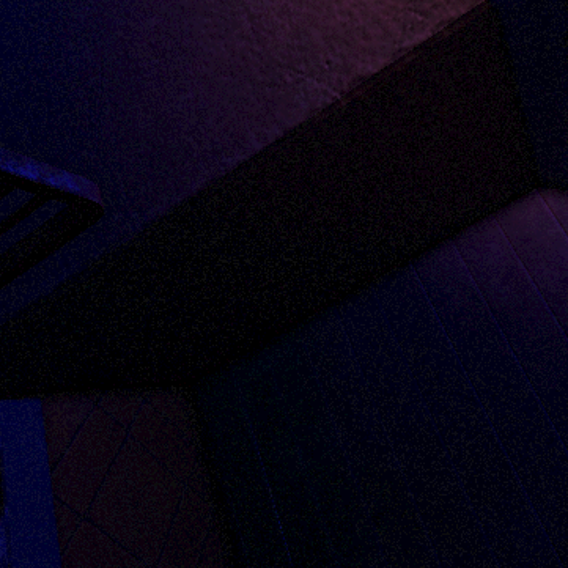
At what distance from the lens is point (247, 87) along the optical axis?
114 inches

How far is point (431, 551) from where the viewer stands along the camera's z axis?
4.91 meters

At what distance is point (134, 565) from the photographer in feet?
16.6

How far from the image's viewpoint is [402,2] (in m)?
2.43

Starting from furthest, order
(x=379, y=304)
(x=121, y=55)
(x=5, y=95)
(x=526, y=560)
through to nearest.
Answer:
(x=379, y=304), (x=526, y=560), (x=5, y=95), (x=121, y=55)

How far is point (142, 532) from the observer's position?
5266 mm

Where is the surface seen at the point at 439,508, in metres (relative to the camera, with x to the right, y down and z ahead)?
(1.50, 2.06, 4.91)

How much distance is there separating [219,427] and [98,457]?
1465mm

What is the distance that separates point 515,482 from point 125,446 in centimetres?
372

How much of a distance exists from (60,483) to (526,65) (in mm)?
4855

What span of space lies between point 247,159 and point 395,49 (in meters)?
1.01

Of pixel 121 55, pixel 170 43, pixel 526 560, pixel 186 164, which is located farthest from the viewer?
pixel 526 560

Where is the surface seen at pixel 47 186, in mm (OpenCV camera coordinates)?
(-867, -386, 2012)

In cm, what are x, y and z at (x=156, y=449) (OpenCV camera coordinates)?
(-125, 164, 582)

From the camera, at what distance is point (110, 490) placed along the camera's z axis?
5.20 m

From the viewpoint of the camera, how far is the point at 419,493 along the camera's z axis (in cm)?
503

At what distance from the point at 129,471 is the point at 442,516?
118 inches

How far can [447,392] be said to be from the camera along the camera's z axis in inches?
196

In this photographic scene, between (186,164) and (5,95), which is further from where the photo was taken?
(5,95)

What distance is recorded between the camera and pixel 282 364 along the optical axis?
601 centimetres

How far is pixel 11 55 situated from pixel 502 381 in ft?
16.9

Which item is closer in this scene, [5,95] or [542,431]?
[5,95]

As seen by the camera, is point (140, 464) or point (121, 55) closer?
point (121, 55)
